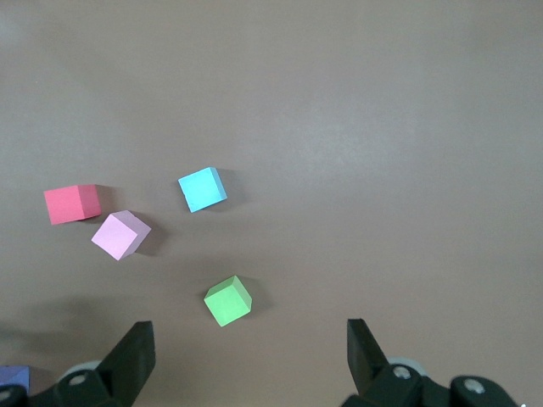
Measured along the approach axis, the fingertips are short of the green block at (229,301) by 39.5 centimetres.
To grasp the green block at (229,301), the jaws have to slide left.
